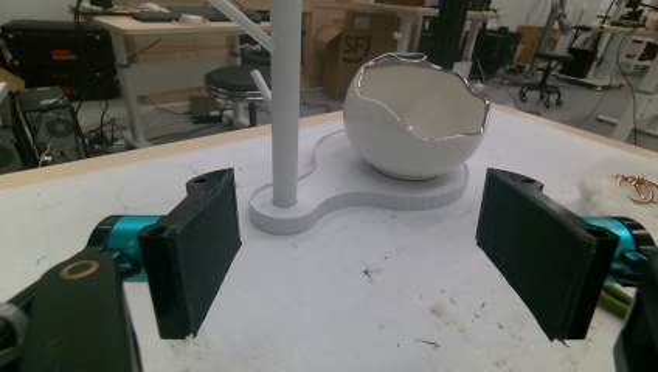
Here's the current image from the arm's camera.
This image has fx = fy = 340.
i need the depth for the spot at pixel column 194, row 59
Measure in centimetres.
172.8

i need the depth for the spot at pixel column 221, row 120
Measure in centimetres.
210.6

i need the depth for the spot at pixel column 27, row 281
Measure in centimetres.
20.6

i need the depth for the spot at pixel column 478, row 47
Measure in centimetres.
338.6

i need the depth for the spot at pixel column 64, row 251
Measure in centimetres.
22.9

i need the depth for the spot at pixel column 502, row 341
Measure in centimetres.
19.8

